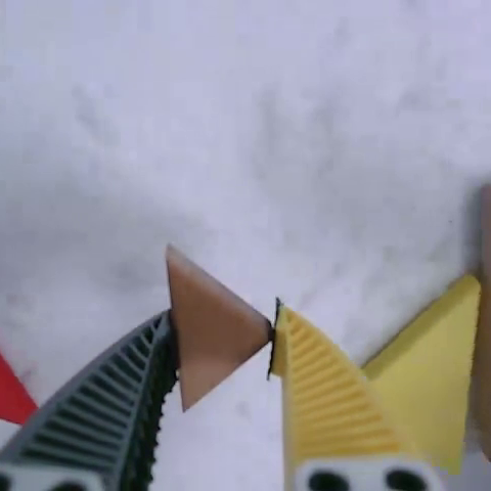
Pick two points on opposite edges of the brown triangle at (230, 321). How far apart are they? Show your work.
Physical size: about 2.3 cm
Endpoints: (175, 328), (266, 317)
Size in the image = sqrt((266 - 175)^2 + (328 - 317)^2) = 92 px
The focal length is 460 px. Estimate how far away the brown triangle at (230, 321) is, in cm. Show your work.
Distance = focal length * physical size / size in the image = 460 * 2.3 / 92 = 11.5 cm
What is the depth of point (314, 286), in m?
0.154
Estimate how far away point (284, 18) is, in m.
0.116
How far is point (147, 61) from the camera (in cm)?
12.1
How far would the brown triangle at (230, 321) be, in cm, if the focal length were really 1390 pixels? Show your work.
Distance = focal length * physical size / size in the image = 1390 * 2.3 / 92 = 34.7 cm
